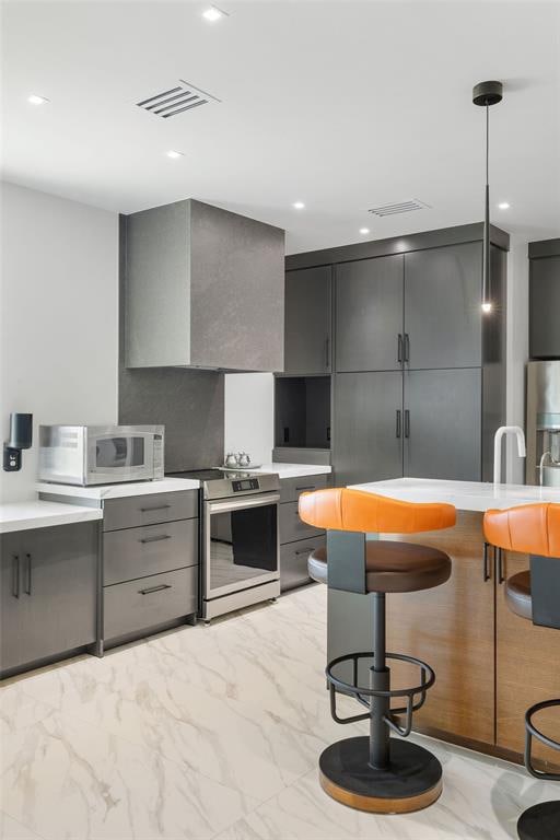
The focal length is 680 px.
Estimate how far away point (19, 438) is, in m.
3.600
